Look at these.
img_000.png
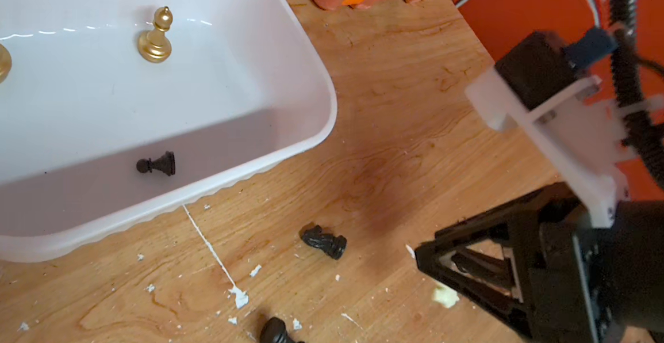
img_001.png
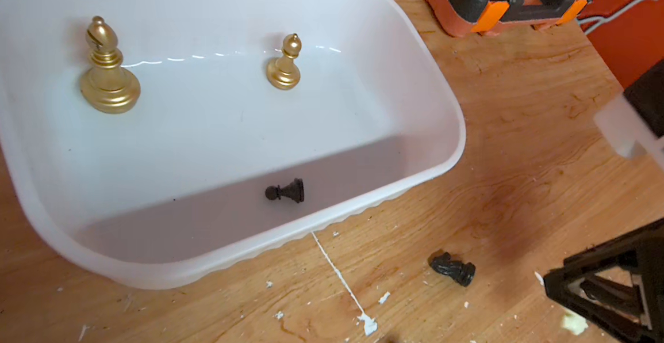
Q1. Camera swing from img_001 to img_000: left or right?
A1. Right

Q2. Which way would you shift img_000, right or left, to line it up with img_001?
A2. Right

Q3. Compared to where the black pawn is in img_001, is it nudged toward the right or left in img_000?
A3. Left

